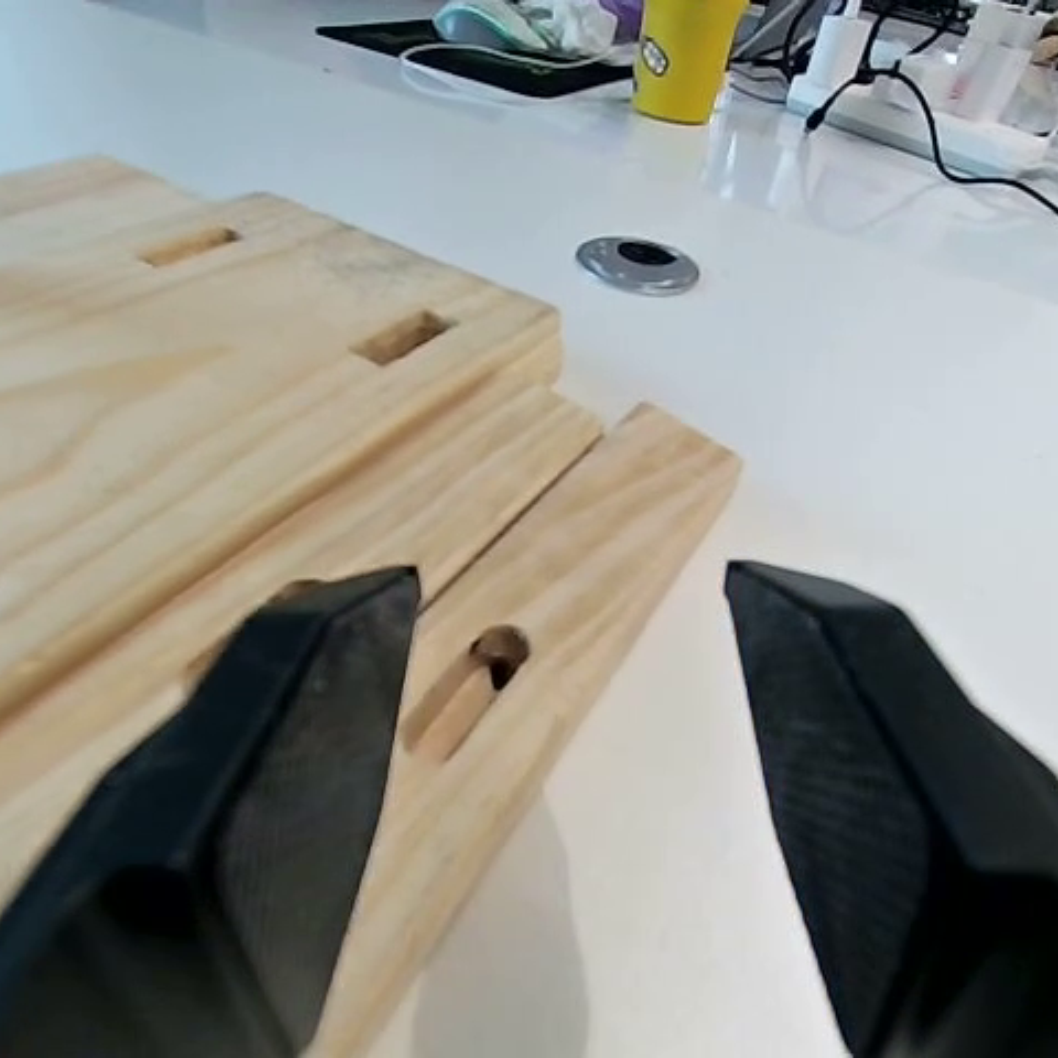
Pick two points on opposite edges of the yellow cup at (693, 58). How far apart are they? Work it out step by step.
Physical span ≈ 7.1 cm
Edges: (637, 50), (727, 63)
Span in pixels = sqrt((727 - 637)^2 + (63 - 50)^2) = 91 px
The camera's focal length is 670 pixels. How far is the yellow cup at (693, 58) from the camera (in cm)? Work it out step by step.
Depth = focal length * physical span / span in pixels = 670 * 7.1 / 91 = 52.3 cm
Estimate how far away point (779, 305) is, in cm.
30.7
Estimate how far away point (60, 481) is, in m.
0.137
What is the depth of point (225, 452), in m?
0.149
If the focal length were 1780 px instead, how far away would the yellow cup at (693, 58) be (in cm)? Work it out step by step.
Depth = focal length * physical span / span in pixels = 1780 * 7.1 / 91 = 138.9 cm
